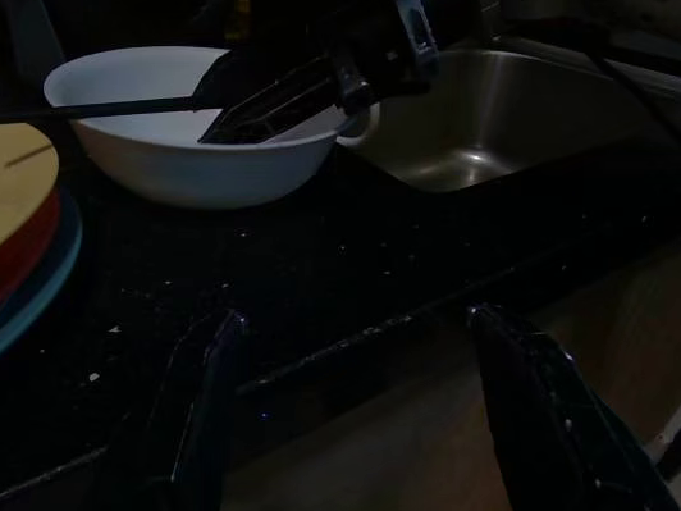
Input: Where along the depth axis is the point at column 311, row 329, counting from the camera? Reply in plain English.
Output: Seen from the camera, the point at column 311, row 329 lies at a depth of 20.5cm.
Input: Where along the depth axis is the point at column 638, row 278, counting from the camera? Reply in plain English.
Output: Seen from the camera, the point at column 638, row 278 lies at a depth of 43.8cm.
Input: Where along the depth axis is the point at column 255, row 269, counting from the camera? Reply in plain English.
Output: Seen from the camera, the point at column 255, row 269 lies at a depth of 23.2cm.
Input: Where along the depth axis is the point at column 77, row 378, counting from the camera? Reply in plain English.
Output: Seen from the camera, the point at column 77, row 378 lies at a depth of 17.2cm.
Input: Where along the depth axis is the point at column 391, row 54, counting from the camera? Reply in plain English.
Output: Seen from the camera, the point at column 391, row 54 lies at a depth of 20.4cm.
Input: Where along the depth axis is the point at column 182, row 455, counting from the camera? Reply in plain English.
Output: Seen from the camera, the point at column 182, row 455 lies at a depth of 6.8cm.
